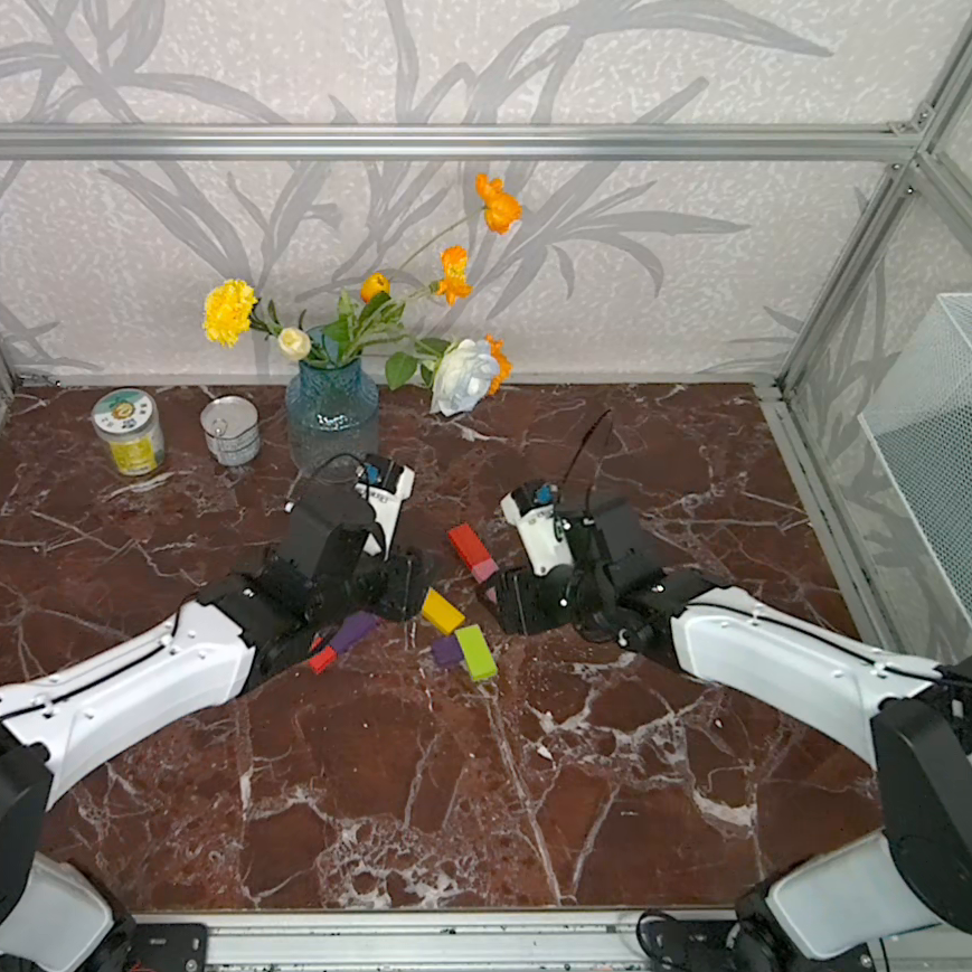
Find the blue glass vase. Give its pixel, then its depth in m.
(334, 411), 1.037 m
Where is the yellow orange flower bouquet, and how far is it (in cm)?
(462, 373), 85.1 cm
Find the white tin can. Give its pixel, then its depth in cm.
(229, 421), 110.7 cm
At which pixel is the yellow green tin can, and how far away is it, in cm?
(131, 421), 107.0 cm
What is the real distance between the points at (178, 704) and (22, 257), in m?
0.773
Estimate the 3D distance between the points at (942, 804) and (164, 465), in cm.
92.3
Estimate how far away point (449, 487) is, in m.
1.110
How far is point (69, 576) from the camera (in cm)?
102.4
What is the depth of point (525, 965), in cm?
76.5
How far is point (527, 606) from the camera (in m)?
0.806
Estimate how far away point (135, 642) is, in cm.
54.9
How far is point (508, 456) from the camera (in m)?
1.149
